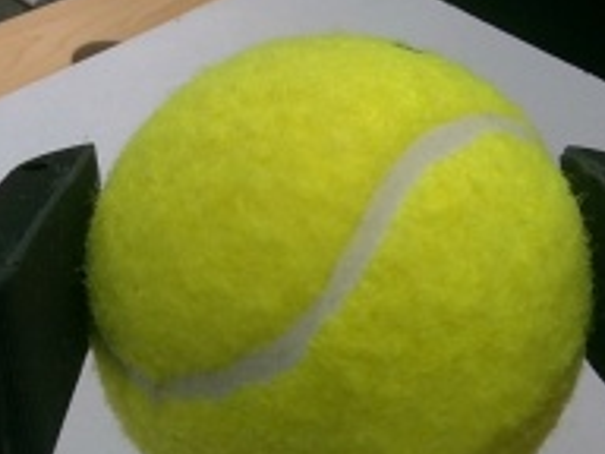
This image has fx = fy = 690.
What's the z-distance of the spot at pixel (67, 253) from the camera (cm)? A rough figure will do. 9 cm
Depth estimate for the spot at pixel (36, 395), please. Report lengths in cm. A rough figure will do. 8 cm
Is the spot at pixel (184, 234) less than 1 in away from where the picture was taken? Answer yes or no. no
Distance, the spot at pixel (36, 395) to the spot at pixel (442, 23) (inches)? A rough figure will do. 21 in
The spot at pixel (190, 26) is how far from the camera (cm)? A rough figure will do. 50 cm
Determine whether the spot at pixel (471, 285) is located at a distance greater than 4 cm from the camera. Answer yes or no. yes
